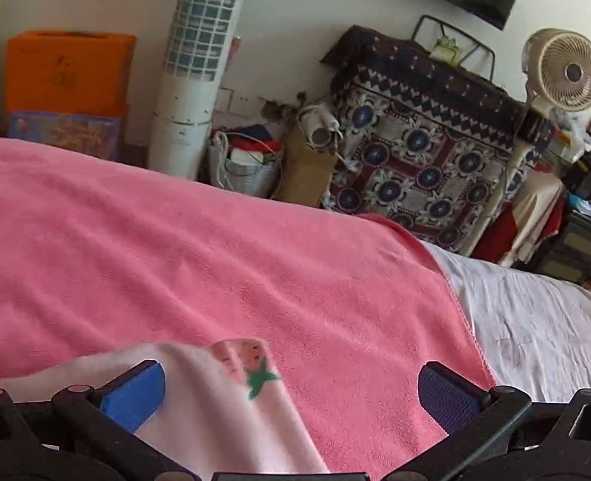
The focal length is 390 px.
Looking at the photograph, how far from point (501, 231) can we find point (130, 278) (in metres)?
1.48

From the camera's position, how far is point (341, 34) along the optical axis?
1.22 metres

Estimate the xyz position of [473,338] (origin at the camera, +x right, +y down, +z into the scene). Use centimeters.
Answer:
(12.9, 6.9, 26.1)

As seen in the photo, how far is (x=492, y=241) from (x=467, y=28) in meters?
0.82

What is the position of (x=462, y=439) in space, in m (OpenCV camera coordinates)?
(0.032, 0.037, 0.064)

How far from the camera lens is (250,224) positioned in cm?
26.8

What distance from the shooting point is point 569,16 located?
1.15 m

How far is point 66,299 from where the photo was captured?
173 mm

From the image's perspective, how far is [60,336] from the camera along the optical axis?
0.15 m

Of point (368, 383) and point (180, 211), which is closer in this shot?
point (368, 383)

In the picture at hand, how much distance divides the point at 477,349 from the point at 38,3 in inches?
61.04

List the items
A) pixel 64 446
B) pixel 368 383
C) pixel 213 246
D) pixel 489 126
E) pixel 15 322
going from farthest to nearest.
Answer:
pixel 489 126 > pixel 213 246 > pixel 368 383 > pixel 15 322 > pixel 64 446

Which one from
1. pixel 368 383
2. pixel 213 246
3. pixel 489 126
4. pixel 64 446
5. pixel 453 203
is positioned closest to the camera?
pixel 64 446

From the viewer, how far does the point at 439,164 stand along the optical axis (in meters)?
1.25

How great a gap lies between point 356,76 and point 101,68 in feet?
2.54

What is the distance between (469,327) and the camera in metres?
0.27

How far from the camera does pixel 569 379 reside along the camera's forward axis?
0.27 metres

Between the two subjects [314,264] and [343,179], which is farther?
[343,179]

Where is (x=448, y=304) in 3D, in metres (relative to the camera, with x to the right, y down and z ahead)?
(0.115, 0.046, 0.280)

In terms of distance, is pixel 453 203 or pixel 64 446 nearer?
pixel 64 446

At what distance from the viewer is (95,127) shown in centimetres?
107.2

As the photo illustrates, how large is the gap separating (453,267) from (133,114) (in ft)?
4.17

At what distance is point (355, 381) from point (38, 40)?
1.30m
